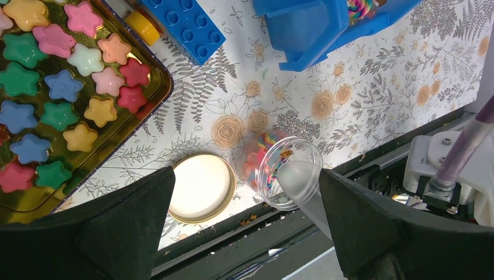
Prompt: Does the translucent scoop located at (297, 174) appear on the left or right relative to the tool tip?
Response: Right.

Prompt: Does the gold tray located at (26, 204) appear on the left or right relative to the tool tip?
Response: Left.

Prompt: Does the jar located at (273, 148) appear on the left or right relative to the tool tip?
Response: Right.

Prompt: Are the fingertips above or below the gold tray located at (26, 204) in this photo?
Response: In the photo, the fingertips are above the gold tray located at (26, 204).

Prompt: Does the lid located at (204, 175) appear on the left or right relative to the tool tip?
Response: Left.

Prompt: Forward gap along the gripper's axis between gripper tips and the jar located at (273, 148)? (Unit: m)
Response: Approximately 0.086 metres.

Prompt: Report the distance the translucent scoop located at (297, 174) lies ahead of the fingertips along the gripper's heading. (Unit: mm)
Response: 74 millimetres more.

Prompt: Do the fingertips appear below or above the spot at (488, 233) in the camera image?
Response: In the camera image, the fingertips are above the spot at (488, 233).

